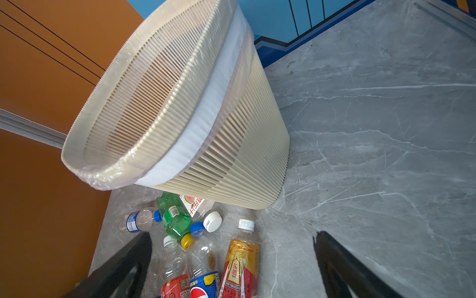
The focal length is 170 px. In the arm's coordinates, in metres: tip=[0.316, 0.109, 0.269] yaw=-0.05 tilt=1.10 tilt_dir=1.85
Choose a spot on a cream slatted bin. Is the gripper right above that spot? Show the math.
Cream slatted bin: at (245, 154)
Going straight down, the gripper lands at: (312, 246)
Gap right in the image ≈ -0.025 m
Gap up in the image ≈ 0.090 m
Image right, in the arm's axes = (cos(yaw), sin(yaw)) = (cos(-0.05), sin(-0.05)) = (0.999, -0.050)
Image up, in the arm's axes = (-sin(yaw), cos(yaw)) = (0.050, 0.999)
Move = gap right * image right + gap up * image up = -0.025 * (0.999, -0.050) + 0.090 * (0.050, 0.999) = (-0.020, 0.091) m
Goal = tip + move = (0.316, 0.109) + (-0.020, 0.091) = (0.296, 0.200) m
Length of the move = sqrt((-0.020)^2 + 0.091^2) = 0.093 m
Lined up (within 0.02 m)? 0.093 >= 0.02, so no
